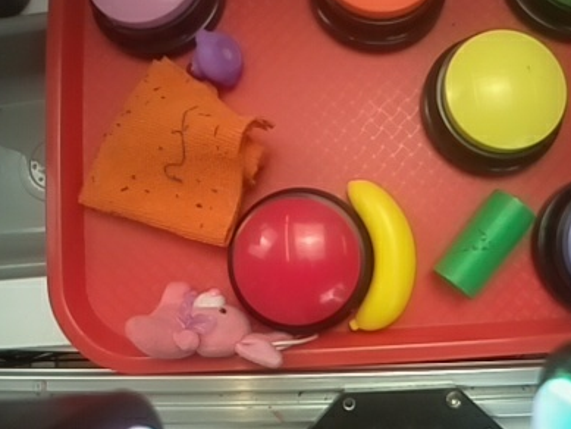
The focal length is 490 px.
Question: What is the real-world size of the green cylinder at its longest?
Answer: From one end to the other, the green cylinder is roughly 6.2 centimeters.

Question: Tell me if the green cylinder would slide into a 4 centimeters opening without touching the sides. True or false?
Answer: True

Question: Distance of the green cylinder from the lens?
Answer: In camera coordinates, the green cylinder has a depth of 27.2 centimeters.

